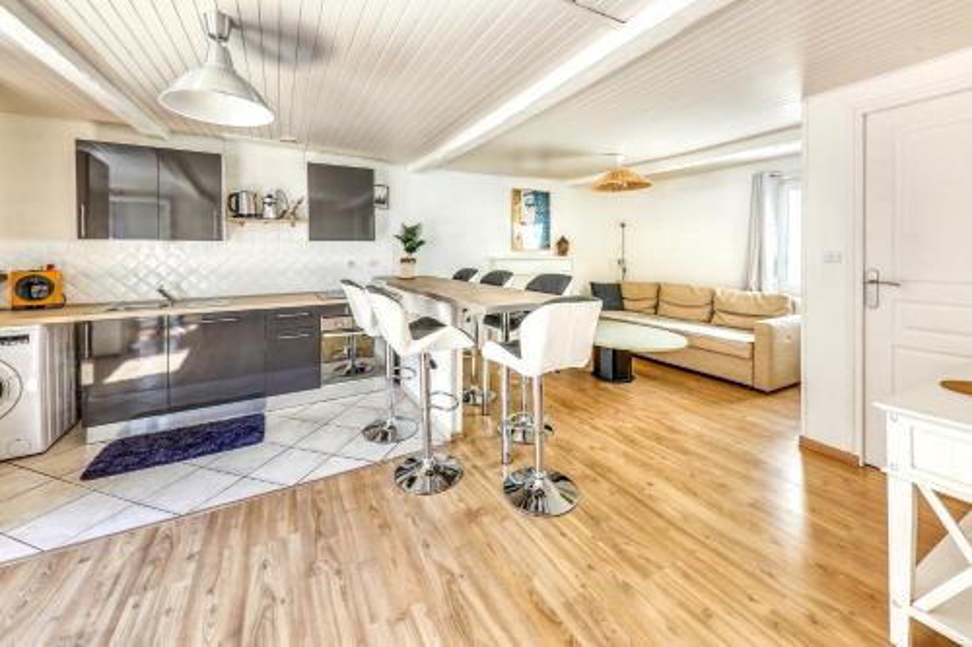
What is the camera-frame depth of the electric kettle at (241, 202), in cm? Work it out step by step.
Opposite edges: (226, 203), (260, 203)
Physical size across the line of sight ≈ 31.4 cm
Size in pixels = 260 - 226 = 34 px
Focal length ≈ 430 px
Depth = focal length · physical size / size in pixels = 430 · 31.4 / 34 = 397.1 cm
